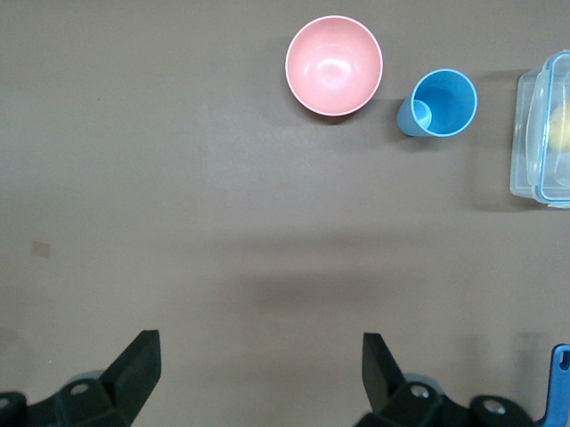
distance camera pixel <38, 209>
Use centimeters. about 55.4cm
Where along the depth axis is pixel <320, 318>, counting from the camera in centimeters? about 56.9cm
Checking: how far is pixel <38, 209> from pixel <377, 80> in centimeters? about 56.7cm
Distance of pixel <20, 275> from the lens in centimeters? about 56.5cm
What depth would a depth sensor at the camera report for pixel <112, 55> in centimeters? about 53.1cm
